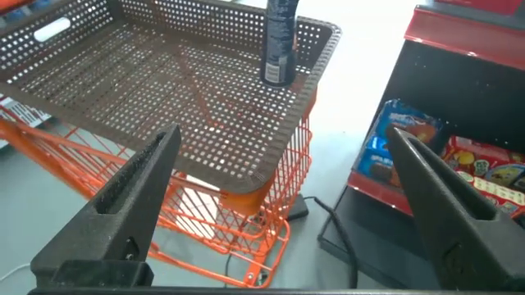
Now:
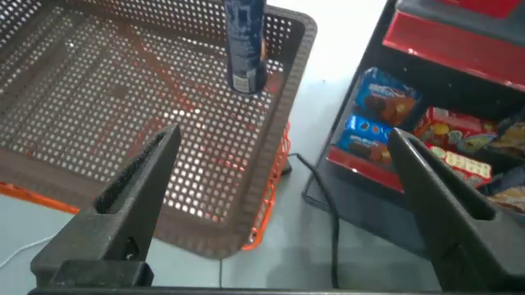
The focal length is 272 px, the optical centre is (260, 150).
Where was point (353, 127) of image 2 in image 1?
[374, 146]
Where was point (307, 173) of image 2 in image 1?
[324, 215]
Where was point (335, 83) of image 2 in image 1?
[355, 135]
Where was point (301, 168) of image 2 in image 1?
[318, 211]
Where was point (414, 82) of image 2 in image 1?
[434, 111]
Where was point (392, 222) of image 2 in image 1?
[418, 277]
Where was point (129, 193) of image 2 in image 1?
on the gripper
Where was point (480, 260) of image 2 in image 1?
on the gripper
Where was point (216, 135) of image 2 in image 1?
[244, 114]
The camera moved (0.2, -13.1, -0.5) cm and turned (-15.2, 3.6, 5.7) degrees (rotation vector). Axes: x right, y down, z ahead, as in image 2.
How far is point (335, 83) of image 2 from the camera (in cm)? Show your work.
In image 1: (355, 135)
Lens distortion: small
With the camera's turn undone = (355, 135) rotated by (15.2, -3.6, -5.7) degrees = (335, 52)
Shift in y = 52 - 83 = -31 px
Pixels from centre = 52 - 150 = -98 px
Depth = (focal length × move down - pixels from centre × move ahead) / shift = (272 × (-13.1) - (-98) × (-0.5)) / (-31) = (-3563.2 - 49) / (-31) = -3612.2 / (-31) = 116.5 cm
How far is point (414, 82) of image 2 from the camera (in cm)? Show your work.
In image 1: (434, 111)
Lens distortion: small
With the camera's turn undone = (434, 111) rotated by (15.2, -3.6, -5.7) degrees = (416, 18)
Shift in y = 18 - 82 = -64 px
Pixels from centre = 18 - 150 = -132 px
Depth = (focal length × move down - pixels from centre × move ahead) / shift = (272 × (-13.1) - (-132) × (-0.5)) / (-64) = (-3563.2 - 66) / (-64) = -3629.2 / (-64) = 56.7 cm
